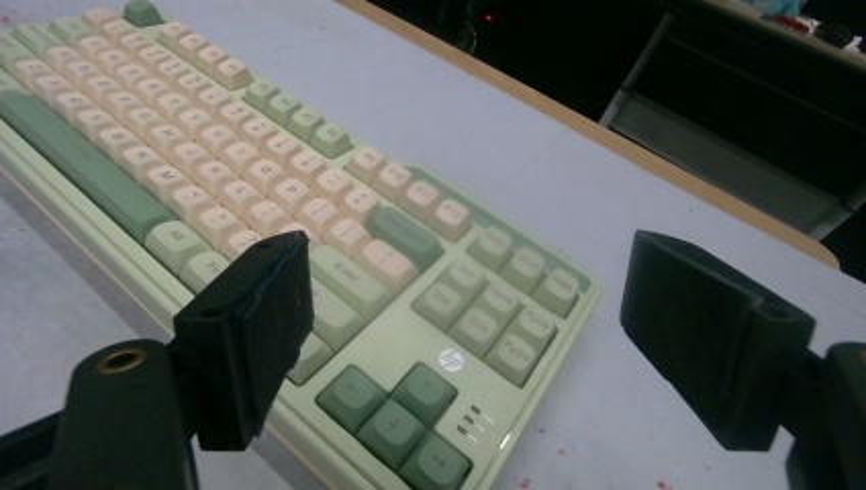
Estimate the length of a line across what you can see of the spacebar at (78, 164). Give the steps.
Actual size ≈ 1.8 cm
Edges: (68, 177), (95, 147)
Size in the image = √((95 - 68)² + (177 - 147)²) = 40 px
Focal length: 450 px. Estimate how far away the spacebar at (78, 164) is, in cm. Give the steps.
Depth = focal length × actual size / size in the image = 450 × 1.8 / 40 = 20.2 cm
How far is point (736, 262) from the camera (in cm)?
34.2
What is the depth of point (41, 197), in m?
0.20
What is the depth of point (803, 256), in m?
0.38
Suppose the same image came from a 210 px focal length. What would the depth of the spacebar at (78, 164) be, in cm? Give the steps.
Depth = focal length × actual size / size in the image = 210 × 1.8 / 40 = 9.4 cm
